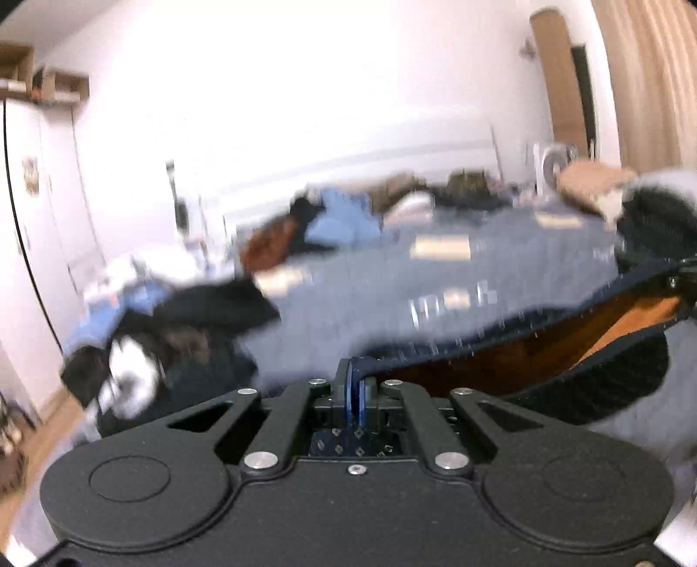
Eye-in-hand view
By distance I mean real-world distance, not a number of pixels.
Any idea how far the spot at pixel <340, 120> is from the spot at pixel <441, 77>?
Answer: I'd say 0.71 meters.
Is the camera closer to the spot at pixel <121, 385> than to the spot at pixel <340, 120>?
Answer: yes
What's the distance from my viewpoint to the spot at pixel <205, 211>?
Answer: Around 1.91 meters.
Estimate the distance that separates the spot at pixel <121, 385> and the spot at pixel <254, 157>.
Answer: I get 1.65 meters.
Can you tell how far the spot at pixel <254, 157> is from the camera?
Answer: Somewhere near 1.78 meters.
